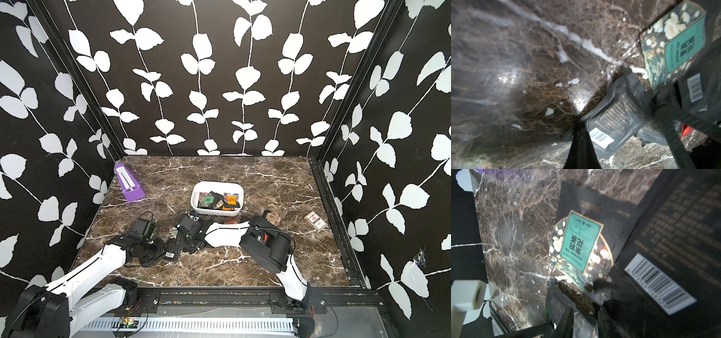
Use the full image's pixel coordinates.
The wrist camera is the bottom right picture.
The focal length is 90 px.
Q1. From the gripper's perspective, how far above or below its aim is the jasmine sachet near x=581, y=242?
A1. 5.8 cm up.

Q2. What lateral offset separates the jasmine sachet near x=581, y=242 from the gripper's fingertips?
A2. 0.4 cm left.

Q3. How far does the arm still need to advance before the fingertips are even with the jasmine sachet near x=581, y=242?
A3. Roughly 2.5 cm.

